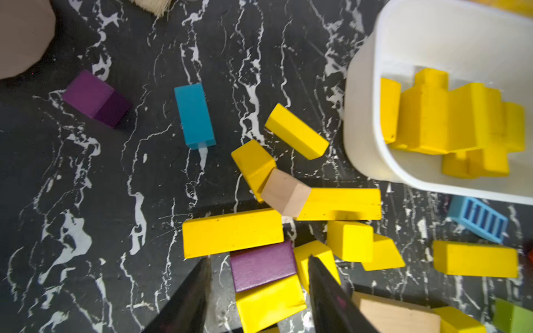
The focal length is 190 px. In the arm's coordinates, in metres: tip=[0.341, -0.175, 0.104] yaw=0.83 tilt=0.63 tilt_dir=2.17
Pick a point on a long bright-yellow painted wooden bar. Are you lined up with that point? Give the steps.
Long bright-yellow painted wooden bar: pixel (232, 231)
Spot straight below the gripper: (247, 233)
Offset right in the image ≈ -0.013 m
Offset up in the image ≈ 0.002 m
Image right, in the arm's axes = (cos(yaw), sin(yaw)) = (cos(0.83), sin(0.83)) = (0.675, 0.738)
Image up, in the arm's axes = (-sin(yaw), cos(yaw)) = (-0.738, 0.675)
Move = offset right · image right + offset up · image up = -0.013 · (0.675, 0.738) + 0.002 · (-0.738, 0.675) = (-0.010, -0.008) m
Target = tip + move = (0.341, -0.175) + (-0.010, -0.008) = (0.331, -0.183) m
Length of the move = √((-0.010)² + (-0.008)²) = 0.013 m
Lined up (within 0.02 m)? 0.013 < 0.02, so yes
